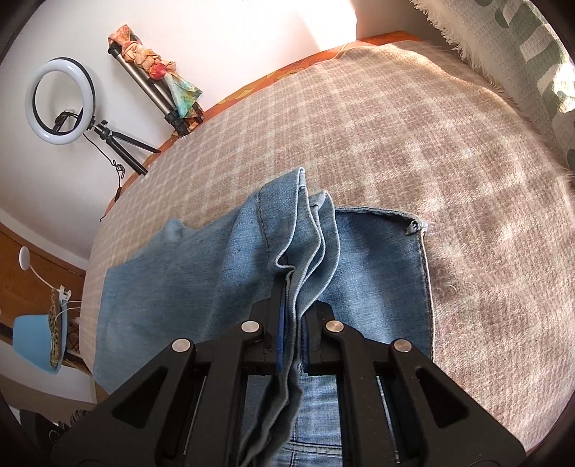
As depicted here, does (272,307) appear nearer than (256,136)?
Yes

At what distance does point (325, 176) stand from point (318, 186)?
1.3 cm

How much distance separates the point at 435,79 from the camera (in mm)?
184

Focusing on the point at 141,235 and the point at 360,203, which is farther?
the point at 141,235

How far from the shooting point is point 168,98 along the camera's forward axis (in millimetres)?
365

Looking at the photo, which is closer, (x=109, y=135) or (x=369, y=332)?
(x=369, y=332)

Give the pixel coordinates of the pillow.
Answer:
(521, 54)

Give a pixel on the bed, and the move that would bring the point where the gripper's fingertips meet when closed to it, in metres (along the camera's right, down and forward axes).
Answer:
[413, 119], offset (0.126, -0.145, 0.049)

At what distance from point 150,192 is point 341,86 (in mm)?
419

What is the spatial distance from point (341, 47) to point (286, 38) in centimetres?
11.4

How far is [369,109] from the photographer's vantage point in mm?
211

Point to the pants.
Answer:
(173, 273)

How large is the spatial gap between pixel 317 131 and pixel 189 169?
0.760ft

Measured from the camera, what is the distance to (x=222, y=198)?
0.258 meters

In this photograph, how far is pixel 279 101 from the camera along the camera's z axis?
0.997ft

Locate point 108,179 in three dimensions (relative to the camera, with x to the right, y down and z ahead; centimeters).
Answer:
(-64.5, -16.9, 58.8)

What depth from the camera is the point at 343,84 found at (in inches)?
10.00

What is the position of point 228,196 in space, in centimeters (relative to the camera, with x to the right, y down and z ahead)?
(-7.1, -3.6, 25.4)

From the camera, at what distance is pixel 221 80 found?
0.403 m

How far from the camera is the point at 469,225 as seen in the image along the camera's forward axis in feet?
0.389
